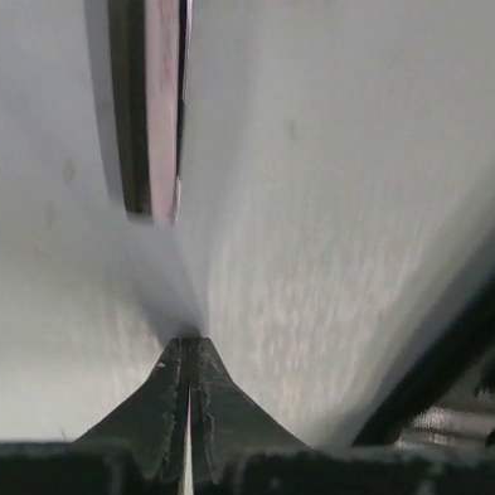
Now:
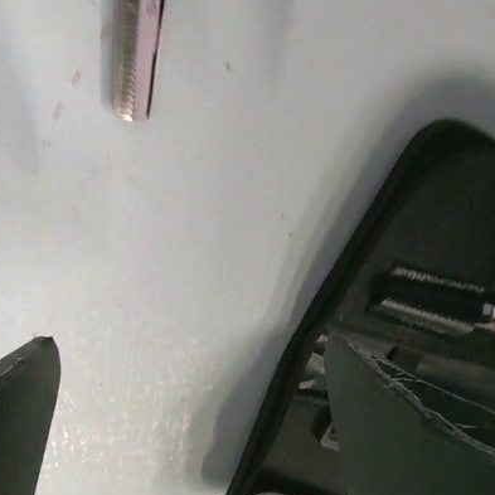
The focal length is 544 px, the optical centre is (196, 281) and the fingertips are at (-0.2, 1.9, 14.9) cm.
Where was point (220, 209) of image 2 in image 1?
[283, 298]
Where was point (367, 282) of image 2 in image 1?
[481, 366]
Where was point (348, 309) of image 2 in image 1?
[453, 394]
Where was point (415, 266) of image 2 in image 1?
out of view
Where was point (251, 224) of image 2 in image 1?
[325, 310]
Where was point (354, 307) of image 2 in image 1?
[461, 393]
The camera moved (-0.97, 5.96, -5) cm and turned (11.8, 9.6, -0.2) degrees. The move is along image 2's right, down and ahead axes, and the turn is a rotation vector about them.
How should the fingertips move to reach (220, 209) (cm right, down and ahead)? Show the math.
In image 1: (283, 298)
Lens distortion: small
Without the rotation = (283, 298) rotated by (-11.8, -9.6, 0.2) degrees = (192, 412)
Parallax in y = 412 - 209 = 203 px
Pixels from centre = 412 - 281 = 131 px
Depth = (focal length · move down - pixels from centre · move ahead) / parallax = (544 · 5.96 - 131 · (-5)) / 203 = (3242.24 - (-655)) / 203 = 3897.24 / 203 = 19.2 cm
Right of the camera = (x - centre x) · depth / focal length = (220 - 196) · 19.2 / 544 = 0.8 cm
Down from the camera = (y - centre y) · depth / focal length = (209 - 281) · 19.2 / 544 = -2.5 cm
Offset = (right, down, depth) - fingertips = (0.8, -2.5, 19.2) - (-0.2, 1.9, 14.9) = (1.0, -4.4, 4.3) cm
Between the fingers? no
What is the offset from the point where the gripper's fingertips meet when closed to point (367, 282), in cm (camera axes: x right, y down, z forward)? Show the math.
In image 1: (481, 366)
Lens distortion: small
Without the rotation = (481, 366) rotated by (-11.8, -9.6, 0.2) degrees = (384, 477)
Parallax in y = 477 - 282 = 195 px
Pixels from centre = 477 - 281 = 196 px
Depth = (focal length · move down - pixels from centre · move ahead) / parallax = (544 · 5.96 - 196 · (-5)) / 195 = (3242.24 - (-980)) / 195 = 4222.24 / 195 = 21.7 cm
Right of the camera = (x - centre x) · depth / focal length = (367 - 196) · 21.7 / 544 = 6.8 cm
Down from the camera = (y - centre y) · depth / focal length = (282 - 281) · 21.7 / 544 = 0.0 cm
Offset = (right, down, depth) - fingertips = (6.8, 0.0, 21.7) - (-0.2, 1.9, 14.9) = (7.0, -1.9, 6.8) cm
Between the fingers? no
